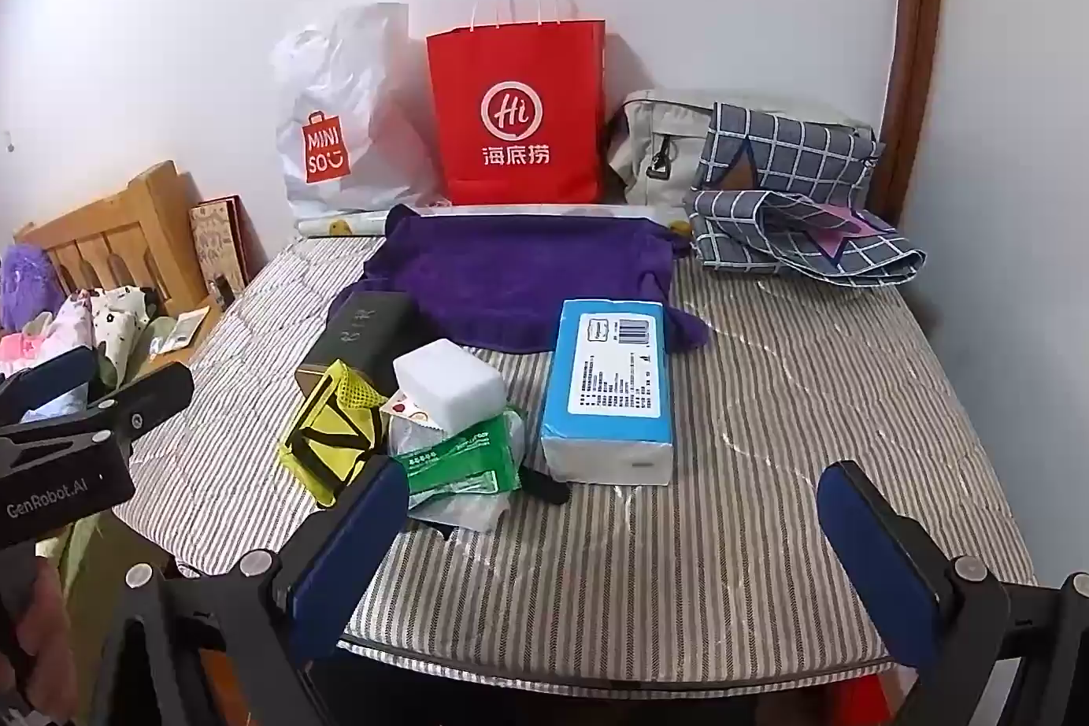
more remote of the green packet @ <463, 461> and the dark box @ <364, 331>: dark box
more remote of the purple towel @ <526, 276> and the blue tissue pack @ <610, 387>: purple towel
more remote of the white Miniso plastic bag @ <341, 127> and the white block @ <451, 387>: white Miniso plastic bag
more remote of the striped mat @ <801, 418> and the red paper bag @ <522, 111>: red paper bag
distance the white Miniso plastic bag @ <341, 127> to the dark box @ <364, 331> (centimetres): 36.1
